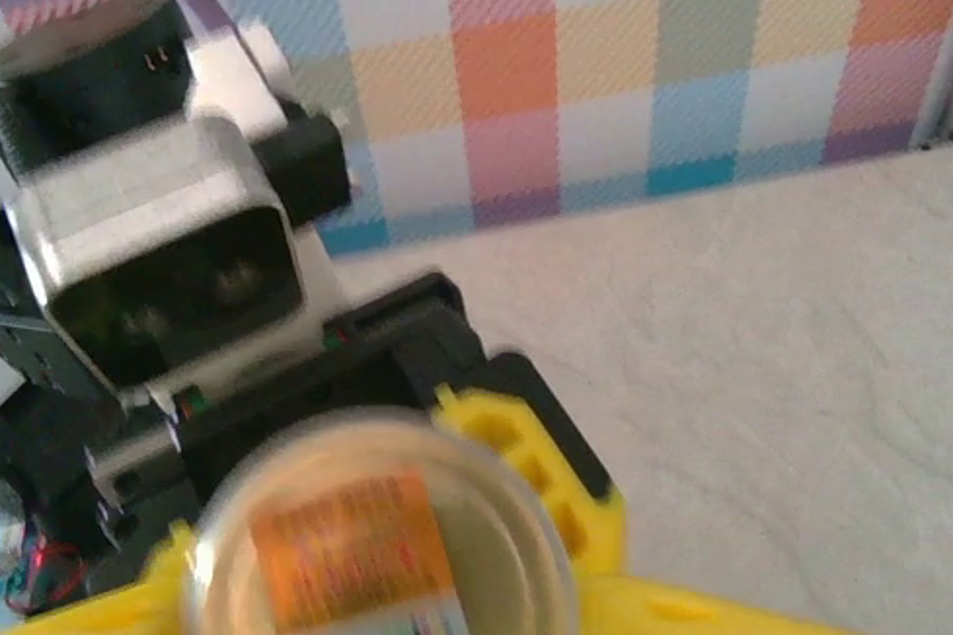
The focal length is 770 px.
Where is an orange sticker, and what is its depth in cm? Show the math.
Pixel: (349, 552)
Edge pixels: (264, 574), (437, 528)
Apparent size = √((437 − 264)² + (574 − 528)²) = 179 px
Physical size ≈ 1.9 cm
Depth = focal length × physical size / apparent size = 770 × 1.9 / 179 = 8.2 cm
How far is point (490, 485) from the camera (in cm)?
8.3
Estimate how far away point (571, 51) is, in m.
0.655
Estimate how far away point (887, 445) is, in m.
0.471
